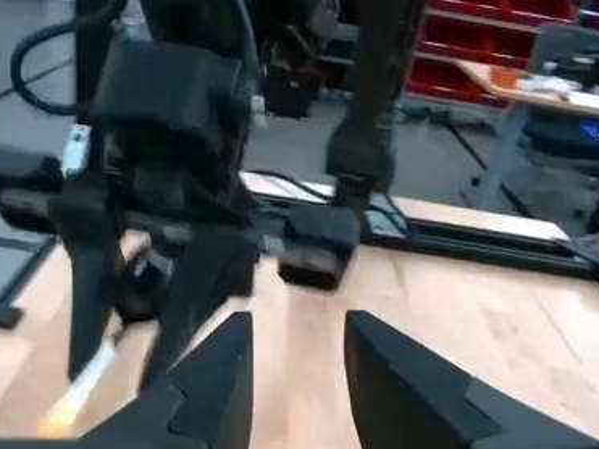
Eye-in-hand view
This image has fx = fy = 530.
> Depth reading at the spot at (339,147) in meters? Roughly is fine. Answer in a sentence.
From the look of it, the spot at (339,147) is 0.69 m from the camera.
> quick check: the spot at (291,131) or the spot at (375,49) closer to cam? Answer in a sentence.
Out of the spot at (291,131) and the spot at (375,49), closest to the camera is the spot at (375,49).
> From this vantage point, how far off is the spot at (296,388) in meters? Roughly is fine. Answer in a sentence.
In this image, the depth of the spot at (296,388) is roughly 0.46 m.
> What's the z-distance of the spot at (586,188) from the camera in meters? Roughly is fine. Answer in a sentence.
The camera's distance to the spot at (586,188) comes out to 3.47 m.
